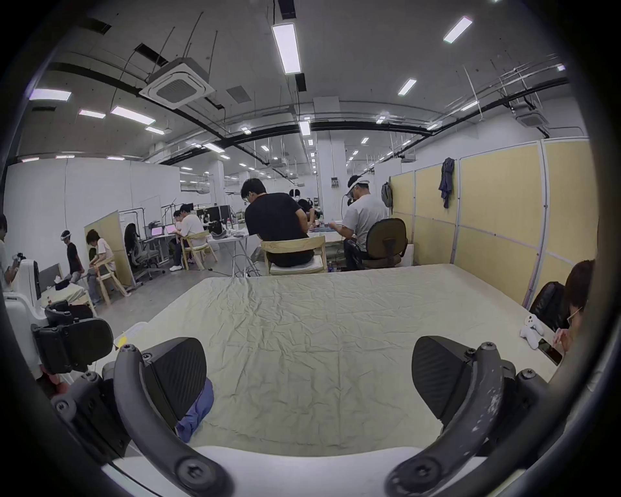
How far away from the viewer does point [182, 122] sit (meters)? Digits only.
4.66
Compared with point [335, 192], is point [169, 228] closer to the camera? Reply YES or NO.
YES
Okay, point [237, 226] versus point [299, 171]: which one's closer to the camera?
point [237, 226]
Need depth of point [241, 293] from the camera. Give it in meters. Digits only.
1.04
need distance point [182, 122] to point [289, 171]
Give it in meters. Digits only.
4.94
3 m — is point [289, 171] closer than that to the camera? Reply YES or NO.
NO
